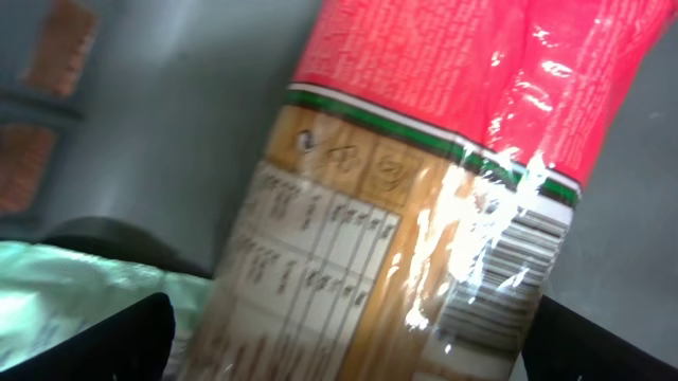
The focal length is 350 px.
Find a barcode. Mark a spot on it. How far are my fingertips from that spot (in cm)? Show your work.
Where the fingertips would meet: pixel (337, 313), depth ≈ 9.5 cm
Barcode: pixel (488, 310), depth ≈ 7.9 cm
Forward = object depth - fingertip depth = 7.9 - 9.5 = -1.6 cm
Right of the fingertips ≈ 3.5 cm
Down from the fingertips ≈ -0.6 cm
Distance = √(forward² + right² + down²) = √((-1.6)² + 3.5² + (-0.6)²) = 3.9 cm
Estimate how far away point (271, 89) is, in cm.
11.4
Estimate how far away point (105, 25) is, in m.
0.10
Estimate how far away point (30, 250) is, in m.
0.10
